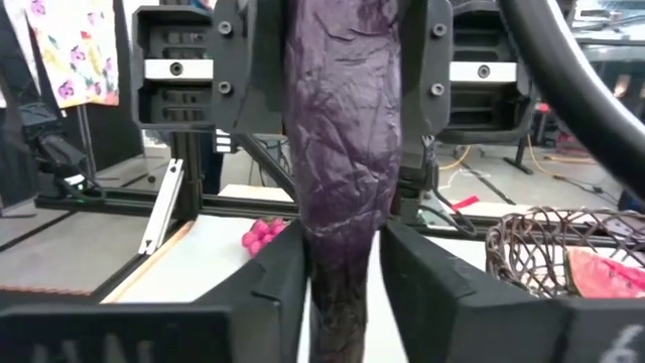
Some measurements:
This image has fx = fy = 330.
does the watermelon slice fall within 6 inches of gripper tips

No.

